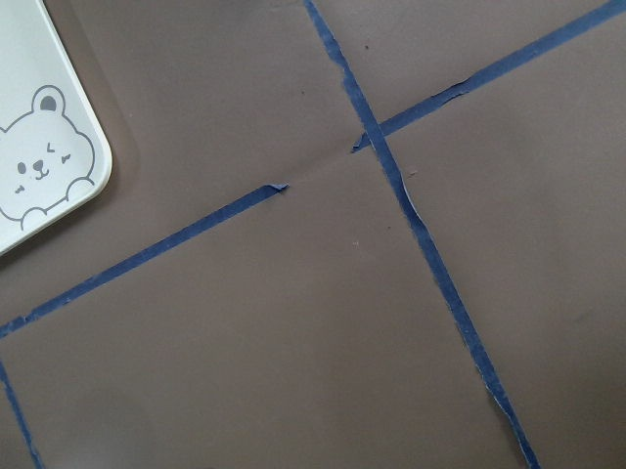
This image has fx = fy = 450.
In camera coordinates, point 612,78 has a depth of 28.3 centimeters.
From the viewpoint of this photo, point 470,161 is 30.6 centimeters away.
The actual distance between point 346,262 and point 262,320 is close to 8.1 centimeters.
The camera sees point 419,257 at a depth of 31.7 centimeters.
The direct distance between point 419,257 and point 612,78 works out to 16.5 centimeters.
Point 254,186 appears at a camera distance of 34.5 centimeters.
